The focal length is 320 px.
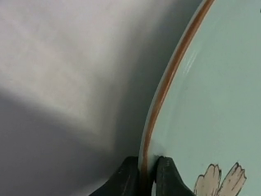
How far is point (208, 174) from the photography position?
177mm

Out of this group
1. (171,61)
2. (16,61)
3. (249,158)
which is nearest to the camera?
(16,61)

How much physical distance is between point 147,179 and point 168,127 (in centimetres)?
2.5

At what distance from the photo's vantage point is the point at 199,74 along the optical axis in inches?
5.76

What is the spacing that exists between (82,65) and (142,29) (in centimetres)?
2.9

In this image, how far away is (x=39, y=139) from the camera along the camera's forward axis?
117mm

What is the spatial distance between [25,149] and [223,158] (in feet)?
0.379

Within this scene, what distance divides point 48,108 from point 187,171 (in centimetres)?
8.3

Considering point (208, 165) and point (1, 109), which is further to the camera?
point (208, 165)

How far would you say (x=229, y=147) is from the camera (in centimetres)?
18.4

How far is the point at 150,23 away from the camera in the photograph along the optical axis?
13.3 centimetres

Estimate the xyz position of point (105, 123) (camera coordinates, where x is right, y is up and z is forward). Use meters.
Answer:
(-0.010, -0.010, 0.132)

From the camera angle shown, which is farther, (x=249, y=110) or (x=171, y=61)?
(x=249, y=110)

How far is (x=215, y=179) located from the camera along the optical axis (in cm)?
18.3

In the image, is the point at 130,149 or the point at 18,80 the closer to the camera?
the point at 18,80

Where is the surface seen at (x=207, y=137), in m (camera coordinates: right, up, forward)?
(0.041, -0.021, 0.167)

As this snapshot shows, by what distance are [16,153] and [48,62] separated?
0.033 metres

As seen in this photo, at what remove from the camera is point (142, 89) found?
139mm

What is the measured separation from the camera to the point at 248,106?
0.183 m

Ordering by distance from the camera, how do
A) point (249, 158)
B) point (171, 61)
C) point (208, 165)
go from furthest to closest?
point (249, 158) > point (208, 165) > point (171, 61)

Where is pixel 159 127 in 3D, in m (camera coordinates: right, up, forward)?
(0.013, -0.013, 0.134)

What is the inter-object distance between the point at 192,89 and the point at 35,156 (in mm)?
73

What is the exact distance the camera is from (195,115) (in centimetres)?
15.4
